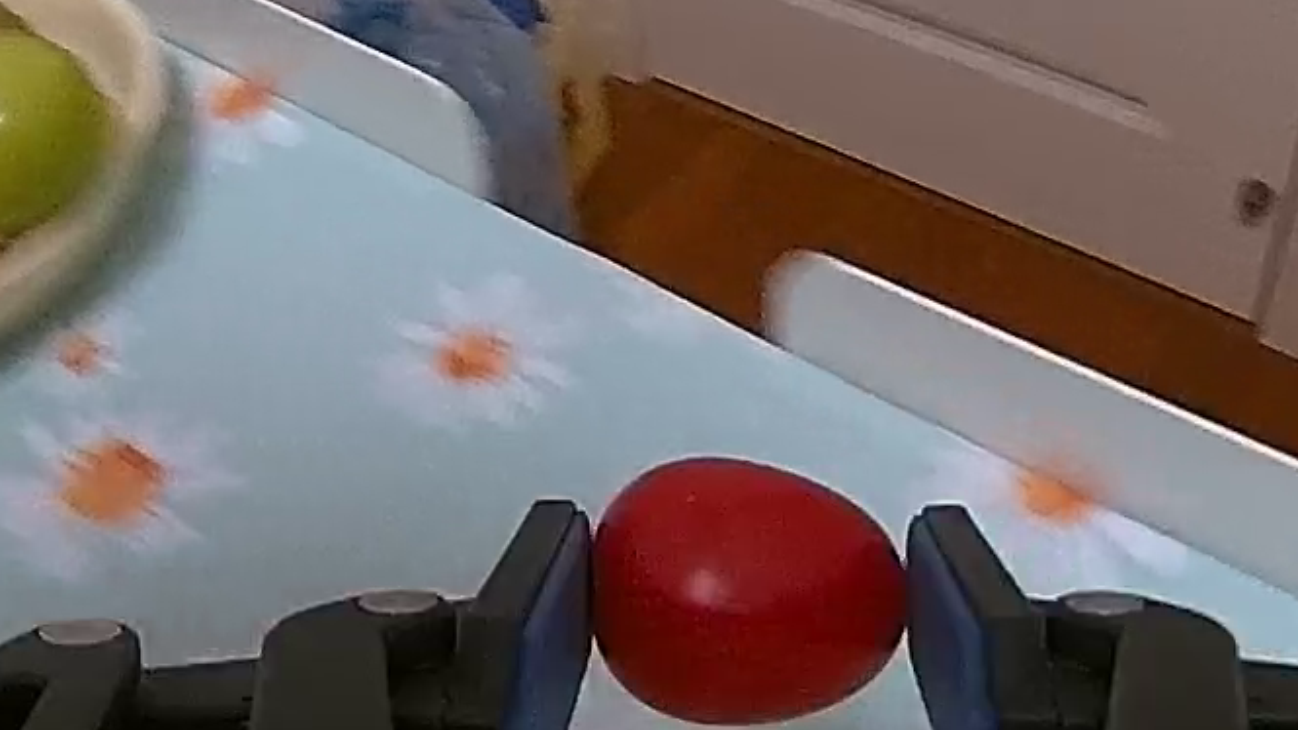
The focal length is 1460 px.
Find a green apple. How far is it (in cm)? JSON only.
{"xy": [8, 133], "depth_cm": 35.2}
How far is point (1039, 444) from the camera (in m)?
0.336
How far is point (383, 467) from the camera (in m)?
0.353
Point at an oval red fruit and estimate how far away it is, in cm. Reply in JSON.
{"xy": [744, 592], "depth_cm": 13.0}
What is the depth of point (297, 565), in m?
0.330
